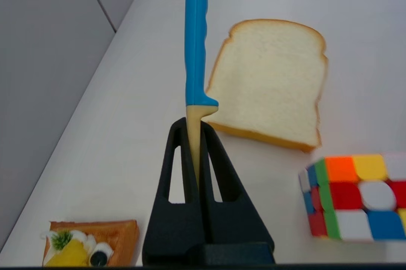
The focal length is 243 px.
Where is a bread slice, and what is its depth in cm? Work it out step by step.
Position in the image: (269, 80)
Opposite edges: (213, 67), (321, 92)
Span in pixels = √((321 − 213)² + (92 − 67)²) = 111 px
True span ≈ 10.2 cm
Depth = focal length × true span / span in pixels = 243 × 10.2 / 111 = 22.3 cm
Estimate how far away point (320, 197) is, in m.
0.178
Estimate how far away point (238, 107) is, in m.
0.229
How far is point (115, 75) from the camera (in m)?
0.311
